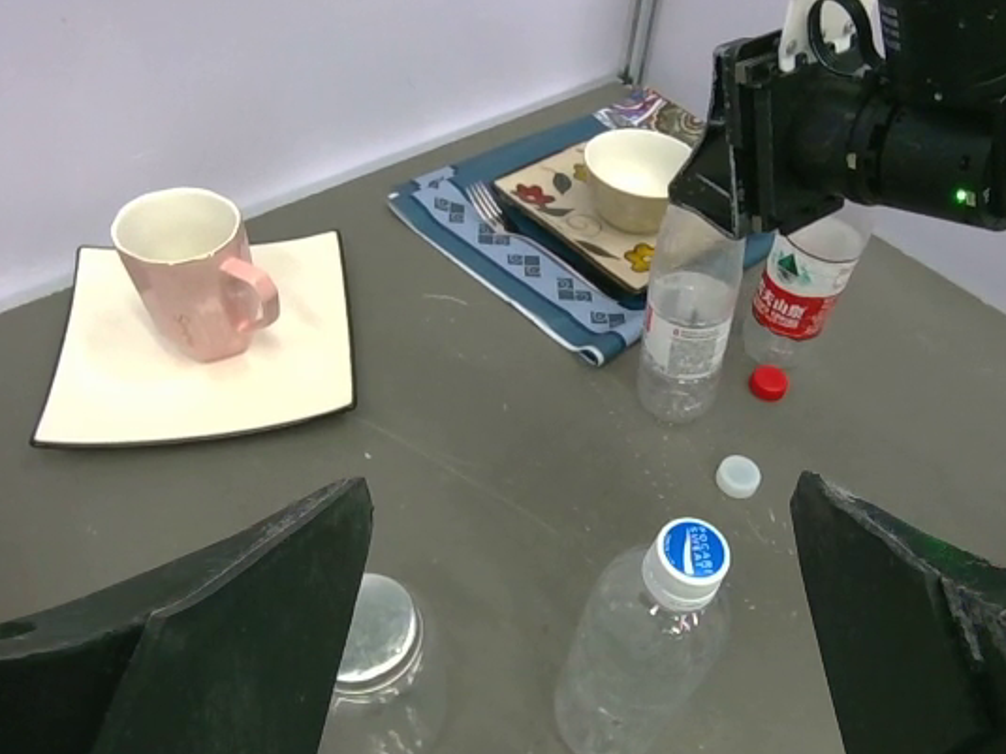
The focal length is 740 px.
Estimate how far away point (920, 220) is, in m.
0.803
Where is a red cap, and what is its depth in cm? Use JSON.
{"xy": [771, 380], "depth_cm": 62.5}
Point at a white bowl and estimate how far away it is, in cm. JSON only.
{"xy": [632, 164], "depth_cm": 73.9}
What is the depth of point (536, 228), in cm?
73.1
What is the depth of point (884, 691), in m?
0.103
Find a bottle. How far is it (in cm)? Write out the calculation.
Location: (653, 628)
Opposite edges: (585, 610), (708, 672)
Span in the image = sqrt((708 - 585)**2 + (672 - 610)**2) = 138 px
Actual span ~ 6.1 cm
Depth = focal length * actual span / span in the image = 740 * 6.1 / 138 = 32.7 cm
